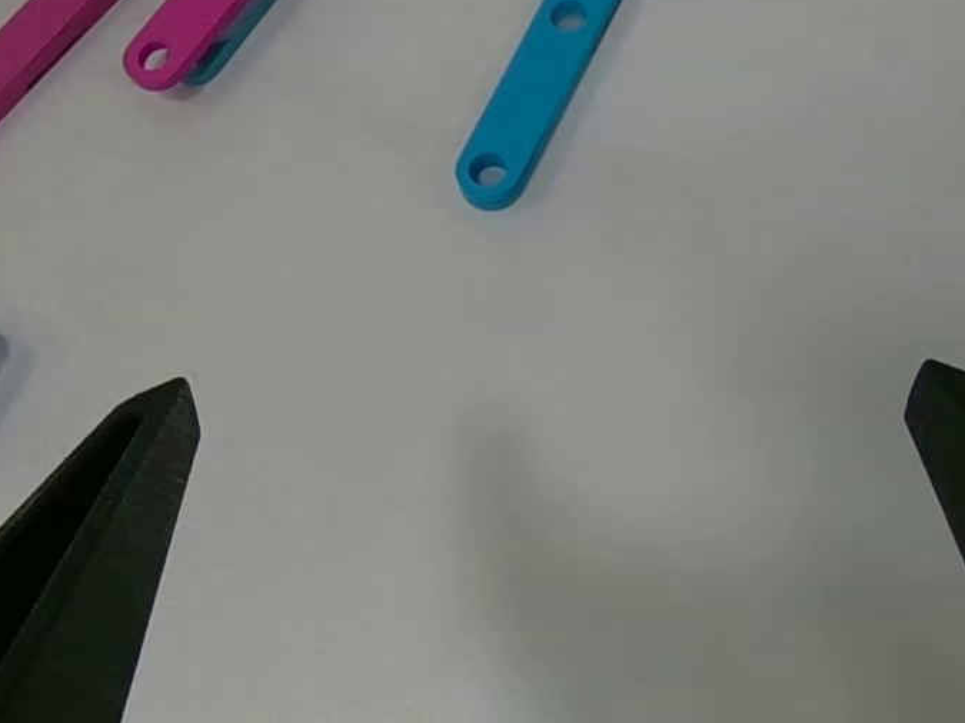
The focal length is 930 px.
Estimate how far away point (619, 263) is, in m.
0.24
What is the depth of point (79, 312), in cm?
25.9
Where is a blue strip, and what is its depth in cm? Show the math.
Location: (561, 42)
Opposite edges: (525, 36), (587, 68)
Apparent size = √((587 - 525)² + (68 - 36)²) = 70 px
Real size ≈ 1.9 cm
Distance from the camera = focal length × real size / apparent size = 930 × 1.9 / 70 = 25.2 cm
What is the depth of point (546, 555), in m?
0.22
